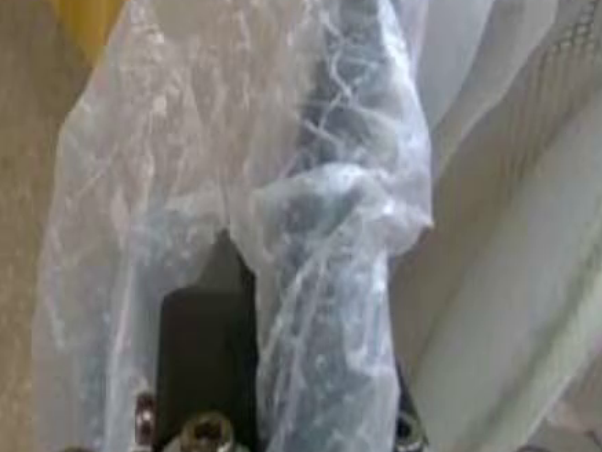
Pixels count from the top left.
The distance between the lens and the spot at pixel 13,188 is 55 centimetres.
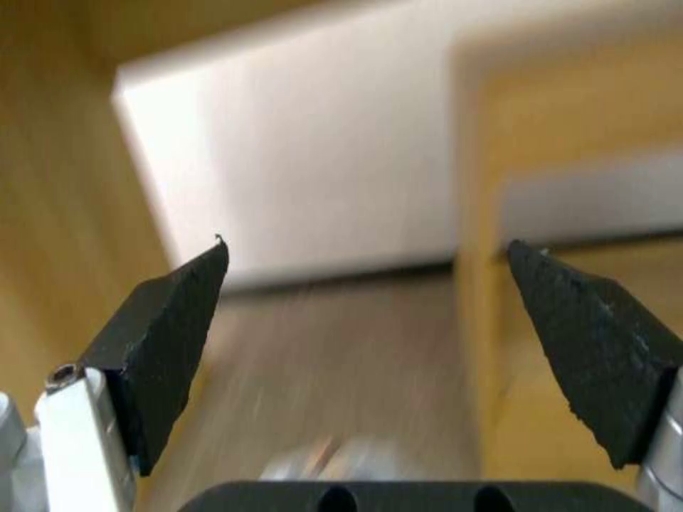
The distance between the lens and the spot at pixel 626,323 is 8 centimetres.
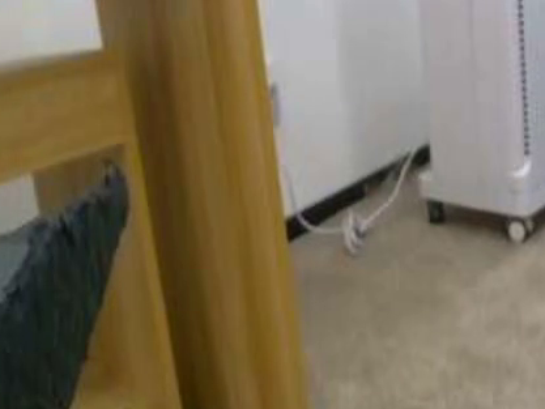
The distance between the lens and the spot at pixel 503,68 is 126 centimetres.
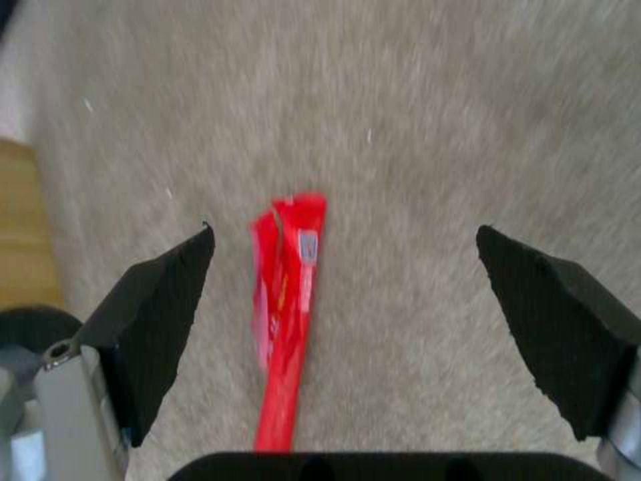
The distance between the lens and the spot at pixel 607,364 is 7 centimetres.
